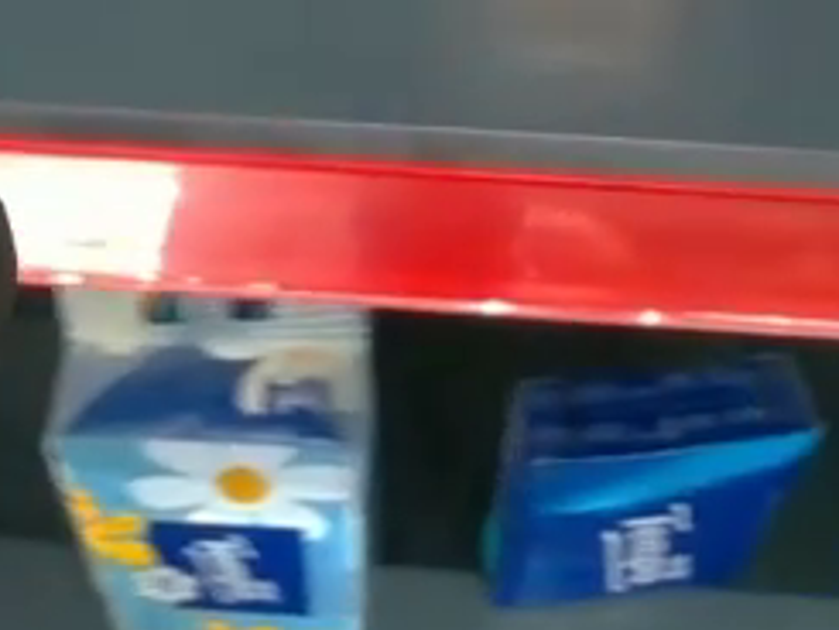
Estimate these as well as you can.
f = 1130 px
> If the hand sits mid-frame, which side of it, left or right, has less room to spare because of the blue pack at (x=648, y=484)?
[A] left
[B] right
B
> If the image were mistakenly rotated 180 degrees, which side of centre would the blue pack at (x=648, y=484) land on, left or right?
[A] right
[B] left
B
